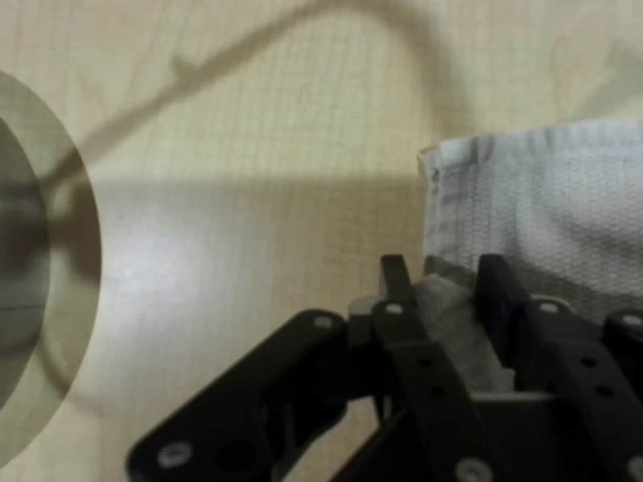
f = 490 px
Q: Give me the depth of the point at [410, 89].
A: 18.8 cm
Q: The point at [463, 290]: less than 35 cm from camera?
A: Yes
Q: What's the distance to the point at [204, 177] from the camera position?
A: 21.0 cm
